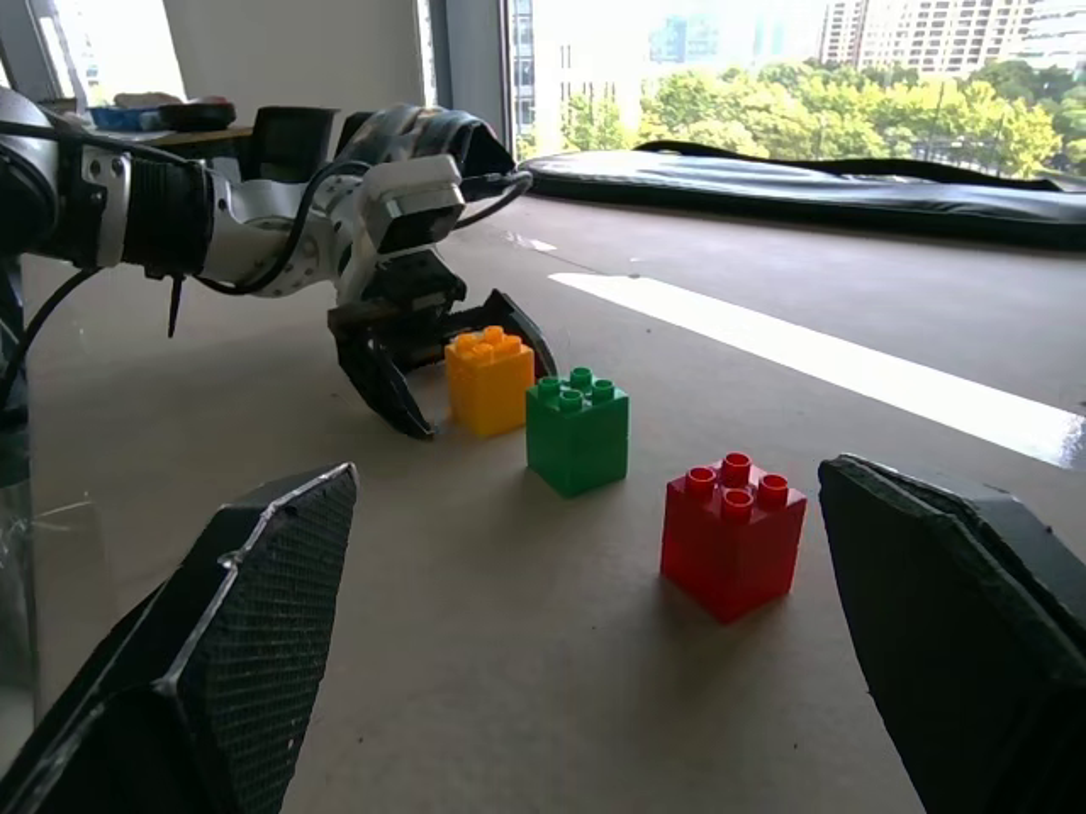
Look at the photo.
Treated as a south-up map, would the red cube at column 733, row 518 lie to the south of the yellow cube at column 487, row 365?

no

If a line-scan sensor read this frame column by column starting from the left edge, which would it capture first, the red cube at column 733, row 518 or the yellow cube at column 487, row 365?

the yellow cube

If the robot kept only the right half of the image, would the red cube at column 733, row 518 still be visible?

yes

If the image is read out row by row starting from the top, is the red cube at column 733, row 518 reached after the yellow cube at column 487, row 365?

yes

